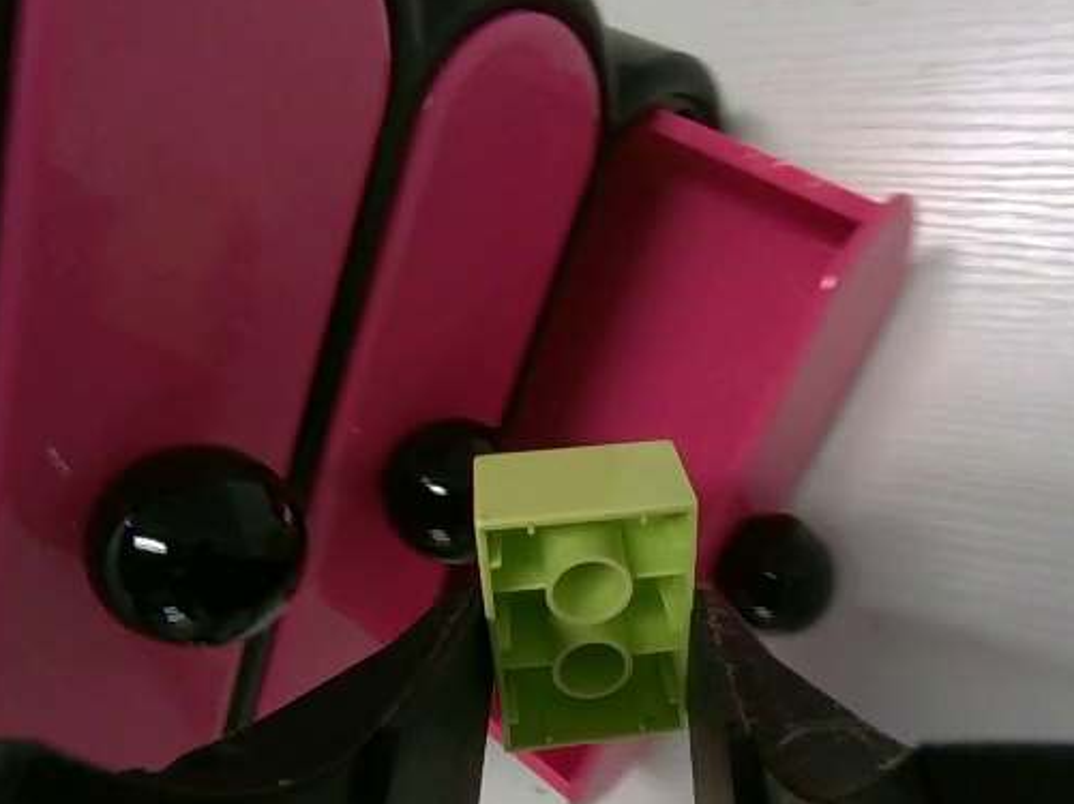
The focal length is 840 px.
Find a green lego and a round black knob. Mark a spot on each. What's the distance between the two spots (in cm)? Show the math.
Green lego: at (584, 526), depth ≈ 13.0 cm
Round black knob: at (198, 530), depth ≈ 11.9 cm
Offset across the image ≈ 5.5 cm
Depth offset = 13.0 - 11.9 = 1.1 cm
Distance = sqrt(offset across the image^2 + depth offset^2) = sqrt(5.5^2 + 1.1^2) = 5.6 cm
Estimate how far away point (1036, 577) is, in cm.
20.9
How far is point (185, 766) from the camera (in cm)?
7.1
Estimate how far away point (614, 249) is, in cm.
24.0
